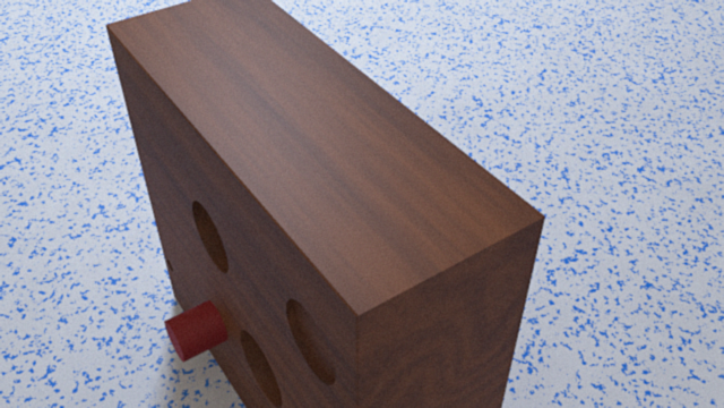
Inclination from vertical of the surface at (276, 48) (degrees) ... 90
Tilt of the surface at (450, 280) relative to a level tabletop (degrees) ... 90
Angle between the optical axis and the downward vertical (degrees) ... 48
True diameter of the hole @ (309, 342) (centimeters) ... 2.9
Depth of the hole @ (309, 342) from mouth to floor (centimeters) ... 0.3
